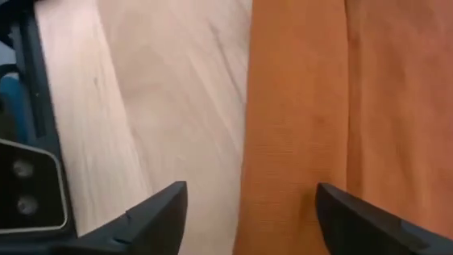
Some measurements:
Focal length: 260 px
Left or right of the gripper: the fabric at (367, 116)? Tell me briefly.
Answer: I'd say right.
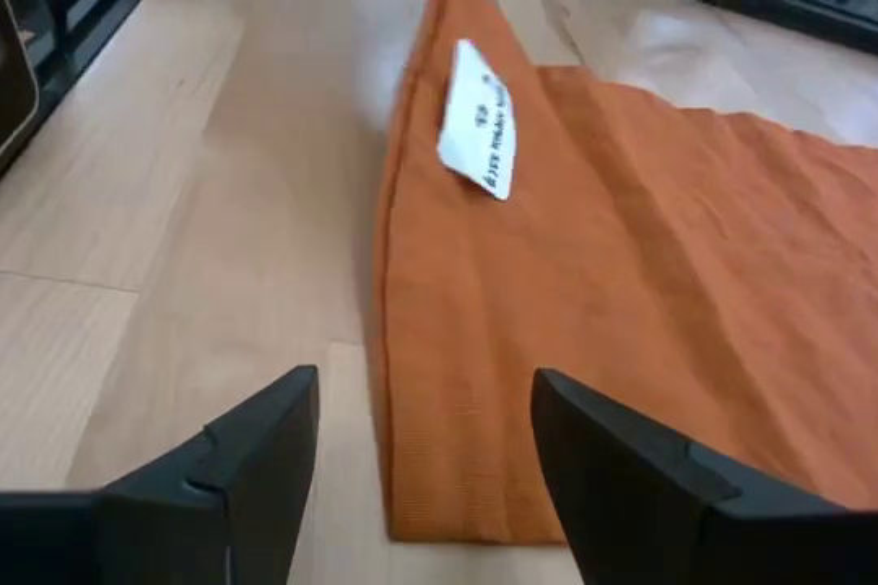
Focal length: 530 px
Left or right of the gripper: the fabric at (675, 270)? Tell me briefly.
Answer: I'd say right.
